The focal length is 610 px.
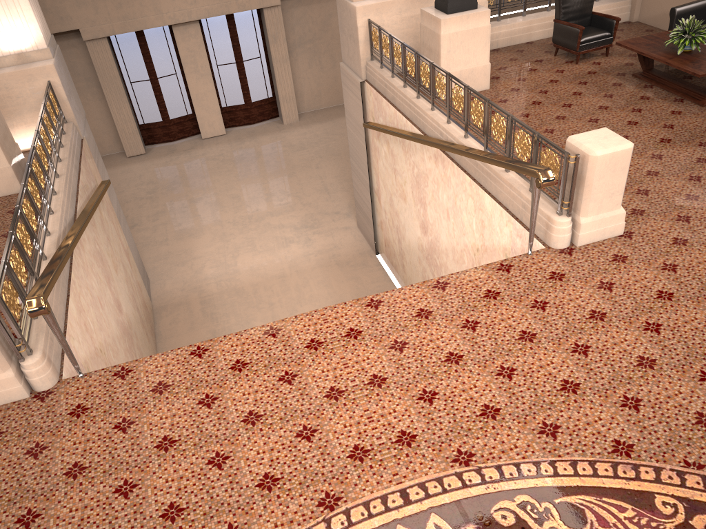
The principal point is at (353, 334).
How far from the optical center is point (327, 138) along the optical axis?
14.7 m

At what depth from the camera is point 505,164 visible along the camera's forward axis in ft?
16.3

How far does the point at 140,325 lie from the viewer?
27.8ft

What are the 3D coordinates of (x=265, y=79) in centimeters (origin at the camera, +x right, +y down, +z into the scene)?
(-220, -644, 1534)

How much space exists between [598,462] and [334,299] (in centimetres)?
671

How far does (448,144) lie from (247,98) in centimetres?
1082

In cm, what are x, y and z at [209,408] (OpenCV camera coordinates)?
(-97, 50, 410)

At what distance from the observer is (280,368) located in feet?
14.2

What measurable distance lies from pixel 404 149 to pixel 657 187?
329cm

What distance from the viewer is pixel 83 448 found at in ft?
13.0

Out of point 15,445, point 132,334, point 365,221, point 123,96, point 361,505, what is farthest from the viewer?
point 123,96

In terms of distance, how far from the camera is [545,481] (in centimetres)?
342

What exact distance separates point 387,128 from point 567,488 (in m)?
5.68

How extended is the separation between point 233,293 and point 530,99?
5479 millimetres

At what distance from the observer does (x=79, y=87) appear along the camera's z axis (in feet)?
46.8

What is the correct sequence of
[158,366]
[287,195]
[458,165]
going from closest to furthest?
1. [158,366]
2. [458,165]
3. [287,195]

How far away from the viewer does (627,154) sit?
4.69 m

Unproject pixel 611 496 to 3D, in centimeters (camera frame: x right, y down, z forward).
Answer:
(141, 89, 331)

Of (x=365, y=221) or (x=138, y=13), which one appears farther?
(x=138, y=13)

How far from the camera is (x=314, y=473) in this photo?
361 cm

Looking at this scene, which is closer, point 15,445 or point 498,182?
point 15,445

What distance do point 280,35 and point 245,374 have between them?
12489 millimetres

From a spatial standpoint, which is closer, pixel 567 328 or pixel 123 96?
pixel 567 328
